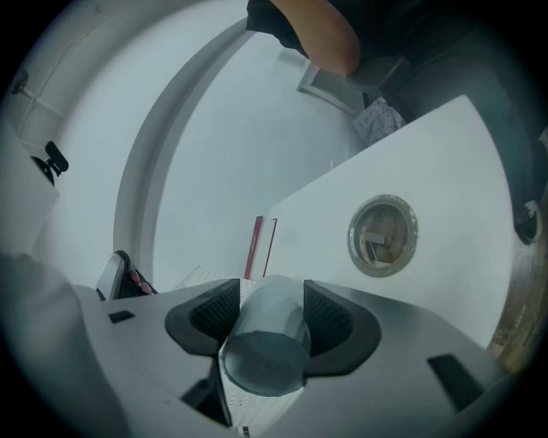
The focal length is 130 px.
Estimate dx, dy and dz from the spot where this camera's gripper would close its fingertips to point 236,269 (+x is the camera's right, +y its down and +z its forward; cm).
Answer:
(-19.2, 23.5, 54.8)

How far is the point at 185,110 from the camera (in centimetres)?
58.8

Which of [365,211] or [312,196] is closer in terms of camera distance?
[365,211]

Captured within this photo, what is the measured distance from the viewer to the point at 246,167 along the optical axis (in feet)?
2.161

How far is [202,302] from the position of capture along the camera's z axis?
5.2 cm

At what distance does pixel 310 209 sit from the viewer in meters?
0.221

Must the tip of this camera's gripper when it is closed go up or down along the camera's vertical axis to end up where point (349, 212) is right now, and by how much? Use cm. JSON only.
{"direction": "up", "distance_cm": 5.7}

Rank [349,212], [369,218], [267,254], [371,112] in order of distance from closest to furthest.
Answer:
1. [369,218]
2. [349,212]
3. [267,254]
4. [371,112]

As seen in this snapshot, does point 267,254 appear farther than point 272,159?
No

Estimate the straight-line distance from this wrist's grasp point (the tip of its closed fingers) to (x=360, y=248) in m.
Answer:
0.093

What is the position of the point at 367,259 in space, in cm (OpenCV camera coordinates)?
(8.5, 3.9, 10.0)

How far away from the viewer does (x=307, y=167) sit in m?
0.717

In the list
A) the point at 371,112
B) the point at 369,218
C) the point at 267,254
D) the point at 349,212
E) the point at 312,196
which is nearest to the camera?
the point at 369,218

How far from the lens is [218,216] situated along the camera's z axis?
637mm

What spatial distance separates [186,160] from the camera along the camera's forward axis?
1.975ft

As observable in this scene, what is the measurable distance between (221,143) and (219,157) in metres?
0.089

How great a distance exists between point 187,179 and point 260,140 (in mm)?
453

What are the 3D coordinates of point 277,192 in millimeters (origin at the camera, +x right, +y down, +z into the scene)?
(22, -127, 688)

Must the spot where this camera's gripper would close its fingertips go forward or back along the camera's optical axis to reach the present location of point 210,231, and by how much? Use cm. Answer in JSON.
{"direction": "forward", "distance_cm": 52.4}

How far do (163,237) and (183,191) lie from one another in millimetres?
280

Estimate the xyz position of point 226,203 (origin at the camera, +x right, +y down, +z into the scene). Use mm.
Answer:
(-244, -68, 644)

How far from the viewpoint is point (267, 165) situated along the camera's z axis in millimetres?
678

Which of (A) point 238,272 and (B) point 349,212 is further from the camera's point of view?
(A) point 238,272

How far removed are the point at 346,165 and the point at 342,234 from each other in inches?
3.48

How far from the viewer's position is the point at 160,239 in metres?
0.579

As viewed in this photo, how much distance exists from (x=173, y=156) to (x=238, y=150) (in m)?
0.381

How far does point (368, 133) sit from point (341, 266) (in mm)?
1010
